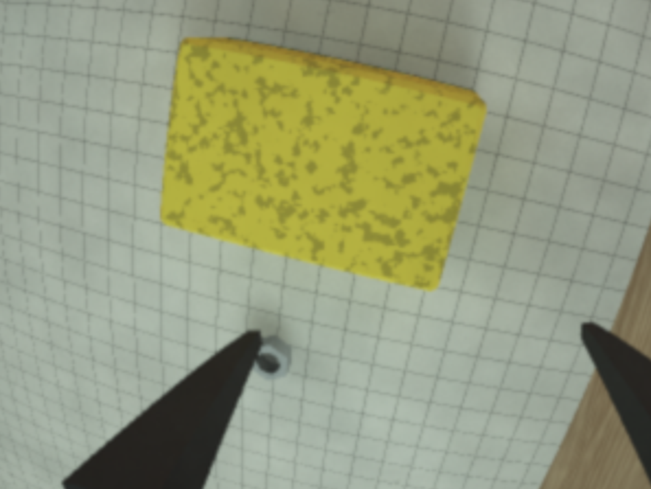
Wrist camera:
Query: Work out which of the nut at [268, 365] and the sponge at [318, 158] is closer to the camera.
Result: sponge
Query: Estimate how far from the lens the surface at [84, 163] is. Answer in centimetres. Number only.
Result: 21.4
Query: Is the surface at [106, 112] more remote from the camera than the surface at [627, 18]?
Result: yes
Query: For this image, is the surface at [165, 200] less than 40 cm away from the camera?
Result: yes
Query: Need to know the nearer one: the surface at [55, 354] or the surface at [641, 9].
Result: surface at [641, 9]
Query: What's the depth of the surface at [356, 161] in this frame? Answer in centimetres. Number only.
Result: 14.9
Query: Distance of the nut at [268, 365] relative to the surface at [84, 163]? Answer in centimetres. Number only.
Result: 11.7
